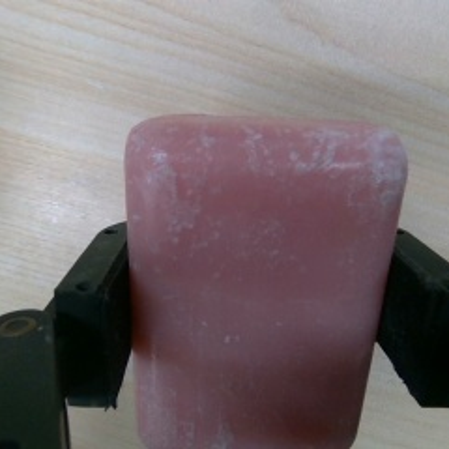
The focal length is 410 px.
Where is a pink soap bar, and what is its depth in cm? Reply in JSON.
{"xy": [266, 195], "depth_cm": 7.0}
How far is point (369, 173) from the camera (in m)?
0.07
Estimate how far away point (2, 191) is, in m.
0.14
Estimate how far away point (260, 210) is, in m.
0.07
